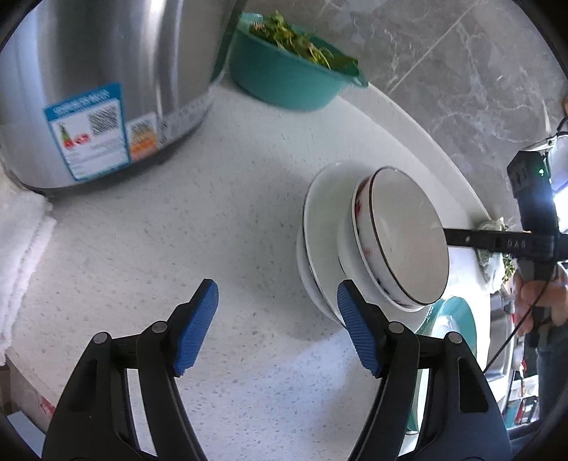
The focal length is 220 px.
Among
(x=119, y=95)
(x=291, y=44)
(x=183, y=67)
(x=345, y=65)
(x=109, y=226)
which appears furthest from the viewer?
(x=345, y=65)

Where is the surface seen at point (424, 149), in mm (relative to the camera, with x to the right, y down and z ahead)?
(361, -196, 427)

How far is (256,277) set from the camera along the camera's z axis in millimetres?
199

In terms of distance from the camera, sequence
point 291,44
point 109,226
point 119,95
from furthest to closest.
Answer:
point 291,44, point 109,226, point 119,95

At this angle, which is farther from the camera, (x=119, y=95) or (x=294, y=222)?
(x=294, y=222)

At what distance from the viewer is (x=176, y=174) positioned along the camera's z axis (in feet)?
0.668

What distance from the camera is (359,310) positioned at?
0.281 feet

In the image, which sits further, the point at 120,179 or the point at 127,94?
the point at 120,179

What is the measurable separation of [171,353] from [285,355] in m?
0.148

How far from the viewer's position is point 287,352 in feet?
0.601

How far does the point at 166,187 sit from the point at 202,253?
77 mm

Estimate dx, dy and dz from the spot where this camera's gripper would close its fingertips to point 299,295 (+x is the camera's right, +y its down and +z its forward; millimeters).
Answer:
(20, 32, 80)

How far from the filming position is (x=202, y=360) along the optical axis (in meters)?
0.156

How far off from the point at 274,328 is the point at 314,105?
319mm

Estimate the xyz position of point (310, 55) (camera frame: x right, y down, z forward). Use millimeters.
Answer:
(45, -254, 244)

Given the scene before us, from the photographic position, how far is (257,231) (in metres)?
0.216

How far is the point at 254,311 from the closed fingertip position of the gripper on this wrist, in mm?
73

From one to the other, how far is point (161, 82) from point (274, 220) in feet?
0.554

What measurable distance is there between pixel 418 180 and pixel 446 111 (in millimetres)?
192

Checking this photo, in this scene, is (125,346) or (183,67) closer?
(125,346)

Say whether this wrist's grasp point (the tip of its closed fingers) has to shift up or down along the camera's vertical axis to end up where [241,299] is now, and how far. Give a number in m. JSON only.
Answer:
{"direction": "down", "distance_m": 0.029}

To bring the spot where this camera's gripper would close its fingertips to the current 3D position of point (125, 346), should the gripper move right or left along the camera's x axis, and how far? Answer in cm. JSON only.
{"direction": "left", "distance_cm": 6.1}

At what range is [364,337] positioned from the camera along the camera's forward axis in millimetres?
76

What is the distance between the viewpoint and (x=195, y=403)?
0.136m

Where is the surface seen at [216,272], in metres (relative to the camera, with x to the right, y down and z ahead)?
(-0.056, 0.039, 0.187)

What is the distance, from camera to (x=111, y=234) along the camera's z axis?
160mm

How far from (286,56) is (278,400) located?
0.380 metres
